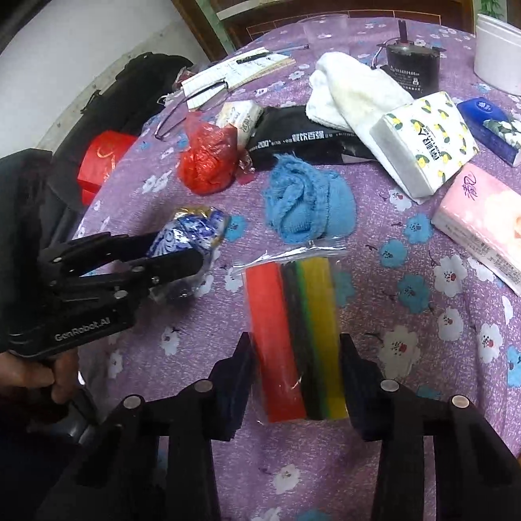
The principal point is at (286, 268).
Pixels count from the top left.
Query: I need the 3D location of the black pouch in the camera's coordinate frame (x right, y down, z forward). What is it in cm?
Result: [-0.8, -11.0, 16.4]
